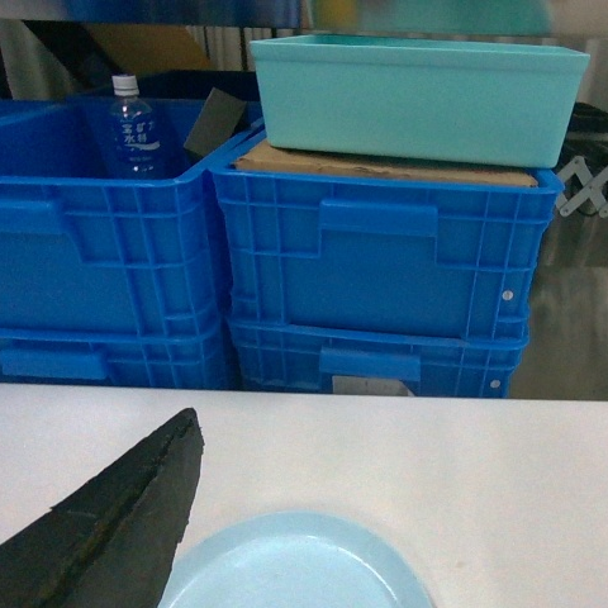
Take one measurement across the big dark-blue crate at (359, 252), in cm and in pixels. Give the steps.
True span ~ 28.6 cm
Edges: (231, 250), (536, 255)
Apparent span = sqrt((536 - 231)**2 + (255 - 250)**2) = 305 px
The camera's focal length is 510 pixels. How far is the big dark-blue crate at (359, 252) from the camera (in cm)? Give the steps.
Depth = focal length * true span / apparent span = 510 * 28.6 / 305 = 47.8 cm
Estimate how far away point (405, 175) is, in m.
0.47
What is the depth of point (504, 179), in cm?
47.1
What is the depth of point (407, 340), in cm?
51.2
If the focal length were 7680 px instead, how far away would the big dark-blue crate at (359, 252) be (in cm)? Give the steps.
Depth = focal length * true span / apparent span = 7680 * 28.6 / 305 = 720.2 cm
